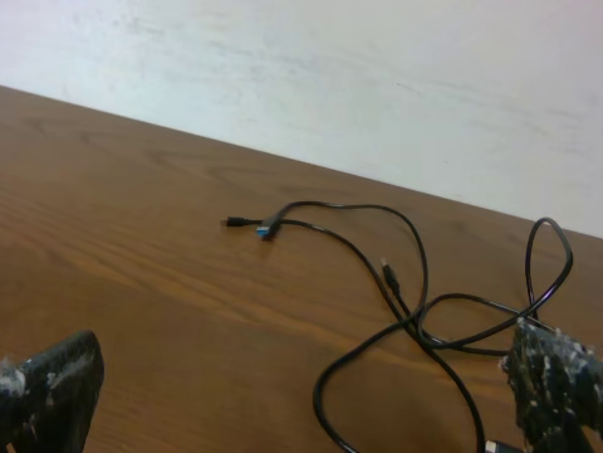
Looking at pixel (x=343, y=327) and pixel (x=233, y=234), the one further back is pixel (x=233, y=234).
The distance between the camera and pixel (x=553, y=47) comes out to 45 centimeters.
Between pixel (x=62, y=399) and pixel (x=47, y=141), the one lying at greater depth is pixel (x=47, y=141).
